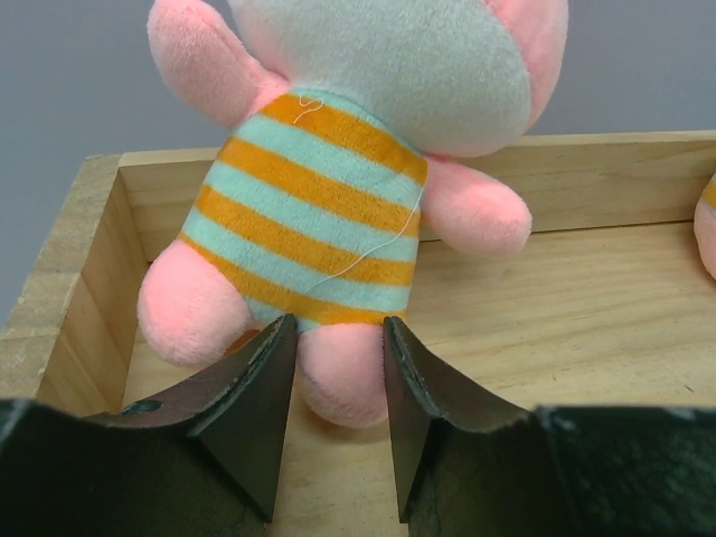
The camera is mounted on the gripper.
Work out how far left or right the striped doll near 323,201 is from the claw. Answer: Left: 0.5 centimetres
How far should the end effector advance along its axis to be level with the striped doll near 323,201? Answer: 1.9 centimetres
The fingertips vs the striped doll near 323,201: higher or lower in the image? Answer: Lower
